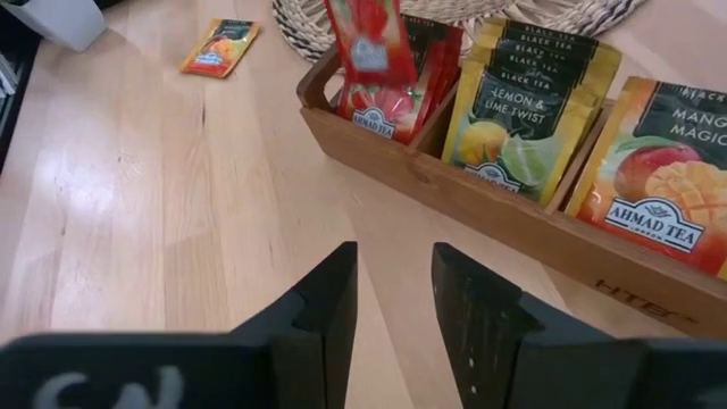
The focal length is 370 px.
> Say the depth of the mango sachets at [671, 170]. A rough figure will do. Say it as you would aloud.
Fifteen centimetres.
> Figure out whether the surface at [487, 65] or the surface at [713, 194] is nearer the camera.
The surface at [713, 194].
> Report the depth value at the surface at [395, 97]. A rough figure will do. Say it as you would aloud.
Twenty-two centimetres.
> What's the range from the camera to the lemon-lime sachets at [517, 114]? A rough figure will do. Say it as you would aloud.
Eighteen centimetres.
> Identify the one closer to the camera: the surface at [467, 375] or the surface at [422, 64].
The surface at [467, 375].
> Quick one: depth of the surface at [123, 337]? A rough figure will do. Say it as you would aloud.
Four centimetres.
> Estimate the real-world distance between the mango sachets at [671, 170] and the surface at [123, 337]. A rough figure will do. Say it as you would aloud.
Nineteen centimetres.
> Give me the depth of the surface at [679, 226]. A rough figure will do. Say it as you would aloud.
Fifteen centimetres.
